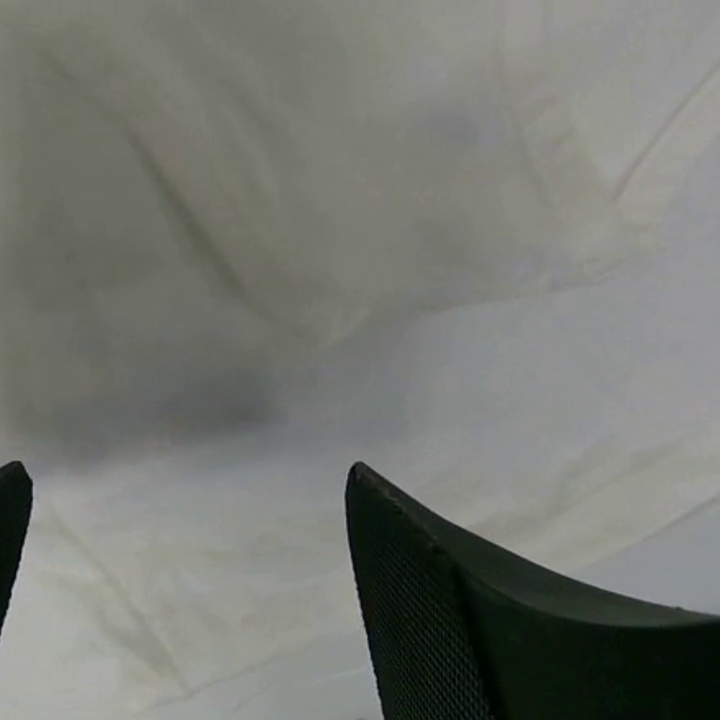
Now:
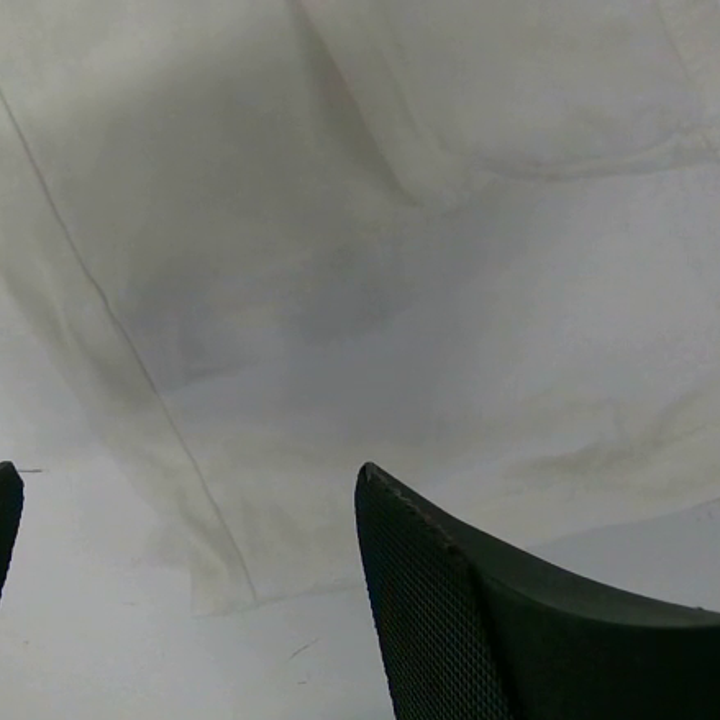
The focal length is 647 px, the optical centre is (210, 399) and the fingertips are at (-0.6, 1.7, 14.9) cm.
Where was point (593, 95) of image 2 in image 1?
[467, 237]
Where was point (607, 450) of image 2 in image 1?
[507, 519]
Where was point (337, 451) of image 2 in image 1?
[244, 545]
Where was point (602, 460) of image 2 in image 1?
[504, 527]
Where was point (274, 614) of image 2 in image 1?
[206, 697]
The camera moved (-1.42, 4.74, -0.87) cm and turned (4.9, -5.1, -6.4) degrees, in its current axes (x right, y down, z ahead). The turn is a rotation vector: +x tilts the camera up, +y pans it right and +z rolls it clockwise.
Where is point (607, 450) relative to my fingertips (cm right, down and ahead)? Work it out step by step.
In image 1: (507, 519)
Lens distortion: small
Corrected for the turn = (507, 519) rotated by (-4.9, 5.1, 6.4) degrees = (568, 623)
Parallax in y = 623 - 450 = 173 px
Pixels from centre = 623 - 399 = 224 px
Depth = (focal length * move down - pixels from centre * move ahead) / parallax = (647 * 4.74 - 224 * (-0.87)) / 173 = (3066.78 - (-194.88)) / 173 = 3261.66 / 173 = 18.9 cm
Right of the camera: about 11.8 cm
Down from the camera: about 1.5 cm
Offset = (right, down, depth) - fingertips = (11.8, 1.5, 18.9) - (-0.6, 1.7, 14.9) = (12.4, -0.2, 4.0) cm
Is that point where the fingertips would close? no
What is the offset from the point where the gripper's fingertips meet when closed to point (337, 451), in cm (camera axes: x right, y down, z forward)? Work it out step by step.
In image 1: (244, 545)
Lens distortion: small
Corrected for the turn = (244, 545) rotated by (-4.9, 5.1, 6.4) degrees = (283, 612)
Parallax in y = 612 - 451 = 161 px
Pixels from centre = 612 - 399 = 213 px
Depth = (focal length * move down - pixels from centre * move ahead) / parallax = (647 * 4.74 - 213 * (-0.87)) / 161 = (3066.78 - (-185.31)) / 161 = 3252.09 / 161 = 20.2 cm
Right of the camera = (x - centre x) * depth / focal length = (337 - 210) * 20.2 / 647 = 4.0 cm
Down from the camera = (y - centre y) * depth / focal length = (451 - 399) * 20.2 / 647 = 1.6 cm
Offset = (right, down, depth) - fingertips = (4.0, 1.6, 20.2) - (-0.6, 1.7, 14.9) = (4.6, -0.1, 5.3) cm
Is that point where the fingertips would close? no
